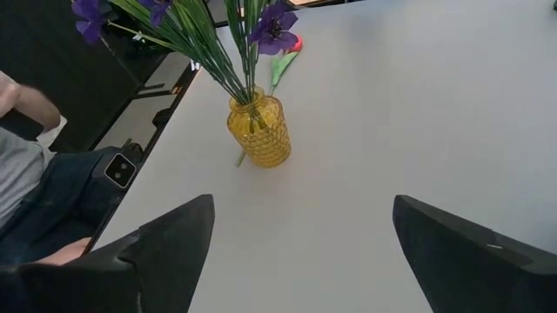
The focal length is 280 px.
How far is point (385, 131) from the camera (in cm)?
37.1
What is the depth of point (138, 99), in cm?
244.7
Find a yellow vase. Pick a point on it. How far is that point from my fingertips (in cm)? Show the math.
Where the fingertips would meet: pixel (307, 206), depth ≈ 10.9 cm
Yellow vase: pixel (256, 118), depth ≈ 33.6 cm
Forward = object depth − fingertip depth = 33.6 − 10.9 = 22.7 cm
Right of the fingertips ≈ -3.9 cm
Down from the fingertips ≈ -6.6 cm
Total distance = √(forward² + right² + down²) = √(22.7² + (-3.9)² + (-6.6)²) = 24.0 cm
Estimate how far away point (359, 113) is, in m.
0.405
